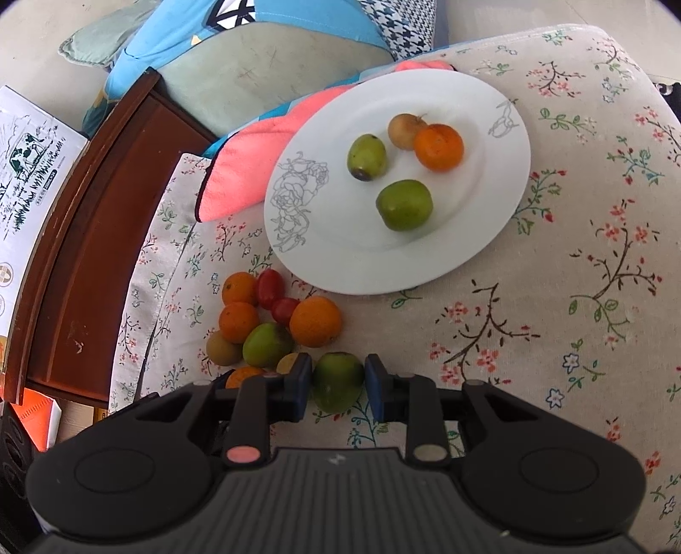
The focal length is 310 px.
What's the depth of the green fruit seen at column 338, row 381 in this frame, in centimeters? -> Maybe 14.1 centimeters.
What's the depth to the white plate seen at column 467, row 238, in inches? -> Roughly 6.3 inches.
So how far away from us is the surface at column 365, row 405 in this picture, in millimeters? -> I'd say 168 millimeters.
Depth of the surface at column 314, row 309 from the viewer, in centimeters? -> Roughly 17.9 centimeters.
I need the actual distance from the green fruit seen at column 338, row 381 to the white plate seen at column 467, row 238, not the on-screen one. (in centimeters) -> Close to 10.0 centimeters.
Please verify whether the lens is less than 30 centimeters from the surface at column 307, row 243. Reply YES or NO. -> YES
